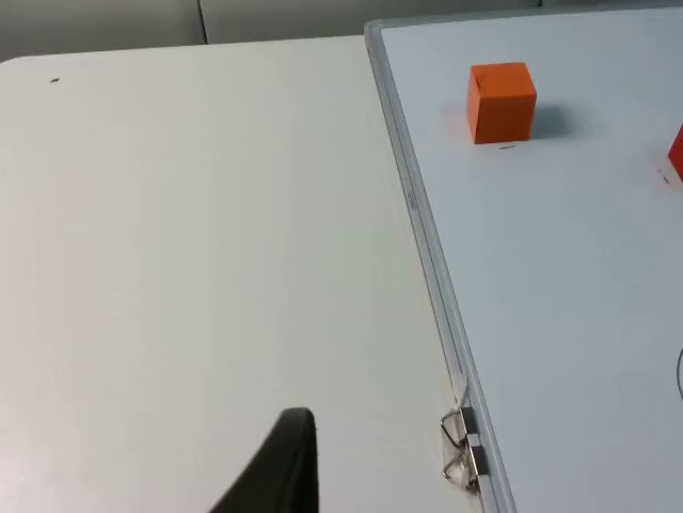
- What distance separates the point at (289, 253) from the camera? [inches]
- around 20.7 inches
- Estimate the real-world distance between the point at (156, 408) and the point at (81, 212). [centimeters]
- around 21.2 centimeters
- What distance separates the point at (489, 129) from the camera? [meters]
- around 0.588 meters
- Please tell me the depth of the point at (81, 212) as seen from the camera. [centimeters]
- around 56.0 centimeters
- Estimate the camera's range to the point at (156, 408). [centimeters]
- around 43.6 centimeters
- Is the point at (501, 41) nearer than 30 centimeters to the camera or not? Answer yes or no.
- no
